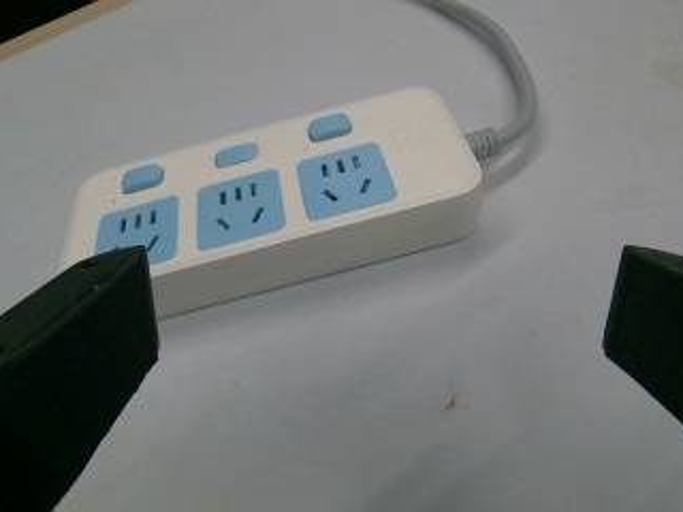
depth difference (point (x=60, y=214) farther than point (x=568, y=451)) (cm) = 10.6
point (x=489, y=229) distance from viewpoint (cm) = 19.1
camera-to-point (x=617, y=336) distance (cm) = 9.0
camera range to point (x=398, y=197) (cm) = 17.0
